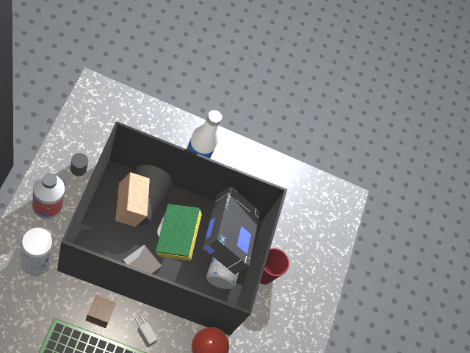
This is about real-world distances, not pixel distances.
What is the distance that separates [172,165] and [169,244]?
0.720 ft

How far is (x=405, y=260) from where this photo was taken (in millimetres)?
2697

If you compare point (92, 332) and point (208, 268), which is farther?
point (208, 268)

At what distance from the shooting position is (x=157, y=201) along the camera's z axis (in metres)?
1.668

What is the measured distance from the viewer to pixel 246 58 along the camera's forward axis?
2.915m

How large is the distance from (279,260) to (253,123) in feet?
3.815

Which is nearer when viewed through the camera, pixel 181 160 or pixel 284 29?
pixel 181 160

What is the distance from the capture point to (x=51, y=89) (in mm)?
2638

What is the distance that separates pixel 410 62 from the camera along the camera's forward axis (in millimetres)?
3121

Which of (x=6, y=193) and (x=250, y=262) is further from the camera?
(x=6, y=193)

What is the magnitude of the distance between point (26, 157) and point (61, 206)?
0.925m

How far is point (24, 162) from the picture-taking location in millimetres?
2493

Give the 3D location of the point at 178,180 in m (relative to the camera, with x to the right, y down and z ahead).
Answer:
(-0.132, 0.009, 1.746)

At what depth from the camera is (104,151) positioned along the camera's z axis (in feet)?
5.168

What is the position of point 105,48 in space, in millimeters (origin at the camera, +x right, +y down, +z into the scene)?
(-478, -473, 2771)

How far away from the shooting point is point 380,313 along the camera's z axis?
257.9 cm

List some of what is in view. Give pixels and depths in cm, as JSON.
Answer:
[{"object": "sponge", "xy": [178, 232], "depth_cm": 155.9}, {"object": "box", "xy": [132, 199], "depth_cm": 156.9}]

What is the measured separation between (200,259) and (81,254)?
311mm
